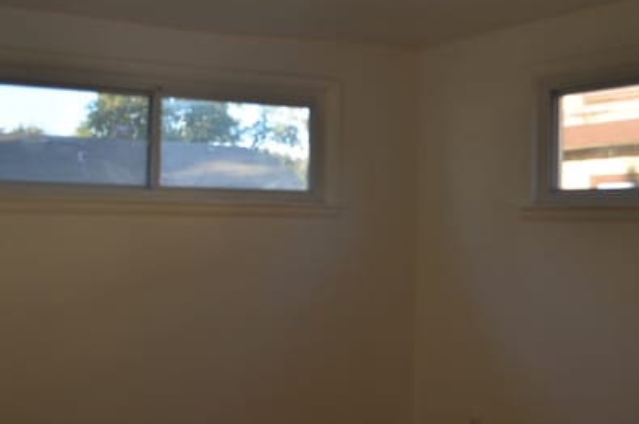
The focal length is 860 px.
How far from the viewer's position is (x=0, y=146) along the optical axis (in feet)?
13.8

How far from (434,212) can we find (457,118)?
58cm

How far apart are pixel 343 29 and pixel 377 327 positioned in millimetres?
1730

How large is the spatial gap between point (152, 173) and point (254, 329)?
100 centimetres

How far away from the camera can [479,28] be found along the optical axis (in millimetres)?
4482

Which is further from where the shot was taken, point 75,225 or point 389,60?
point 389,60

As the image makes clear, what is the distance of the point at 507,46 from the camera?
4.45 m

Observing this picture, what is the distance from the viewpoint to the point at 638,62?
3.71 m

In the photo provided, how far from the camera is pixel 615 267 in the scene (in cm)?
380

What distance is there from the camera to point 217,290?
4607 mm

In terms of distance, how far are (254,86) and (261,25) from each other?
401 mm

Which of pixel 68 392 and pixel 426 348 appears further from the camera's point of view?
pixel 426 348

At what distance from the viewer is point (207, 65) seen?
15.2 ft

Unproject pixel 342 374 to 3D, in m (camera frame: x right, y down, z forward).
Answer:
(0.13, 0.93, 4.94)

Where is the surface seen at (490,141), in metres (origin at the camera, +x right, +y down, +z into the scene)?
(0.92, -0.38, 4.55)

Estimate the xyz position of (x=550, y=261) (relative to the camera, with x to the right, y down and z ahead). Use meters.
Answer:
(1.13, 0.24, 4.17)

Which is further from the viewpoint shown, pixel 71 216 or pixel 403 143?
pixel 403 143

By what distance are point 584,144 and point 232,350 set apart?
2126mm

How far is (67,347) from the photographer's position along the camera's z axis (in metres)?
4.27

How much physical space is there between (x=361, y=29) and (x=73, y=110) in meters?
1.57

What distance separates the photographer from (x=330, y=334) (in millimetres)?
4902
